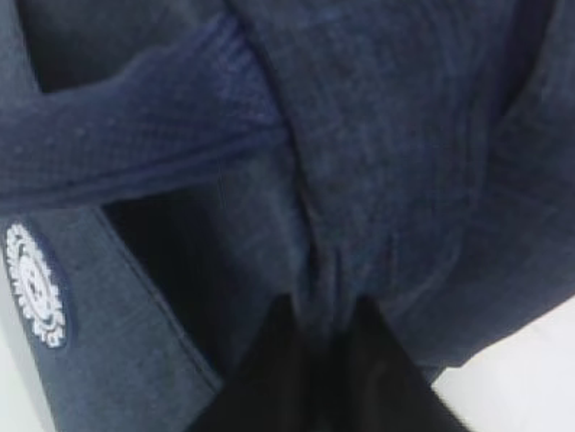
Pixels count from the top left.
how far away is the spot at (370, 418) from the camera in this shot
A rough figure will do. ~8 cm.
how far away is the spot at (403, 426) from the camera in this shot
A rough figure will do. ~8 cm.
how far away is the spot at (274, 315) from the camera in this shot
A rough figure will do. ~11 cm.
how far away is the spot at (410, 373) from the camera in this shot
A rough figure will do. ~9 cm.
